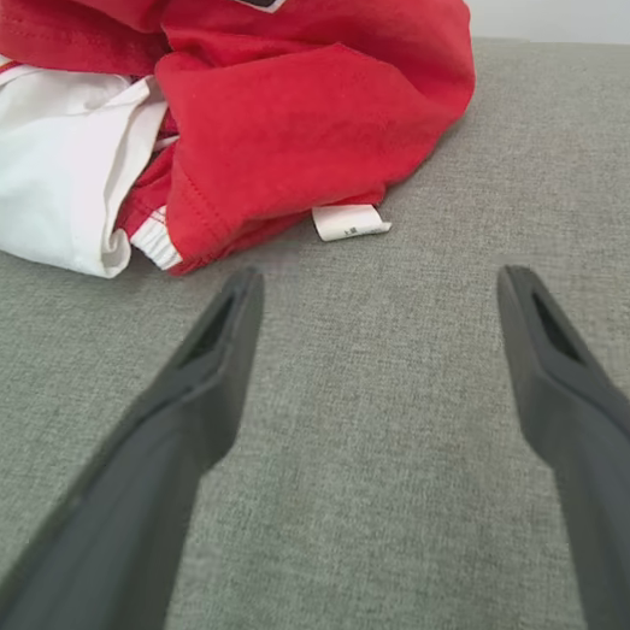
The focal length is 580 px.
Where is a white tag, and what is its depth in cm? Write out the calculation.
Position in the image: (346, 222)
Edge pixels: (316, 225), (378, 215)
Size in the image = sqrt((378 - 316)^2 + (225 - 215)^2) = 63 px
True size ≈ 2.5 cm
Distance from the camera = focal length * true size / size in the image = 580 * 2.5 / 63 = 23.0 cm
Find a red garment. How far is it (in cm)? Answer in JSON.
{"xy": [293, 25], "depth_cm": 22.5}
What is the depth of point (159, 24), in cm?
22.9
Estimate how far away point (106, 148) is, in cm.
21.2
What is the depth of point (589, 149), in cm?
26.6
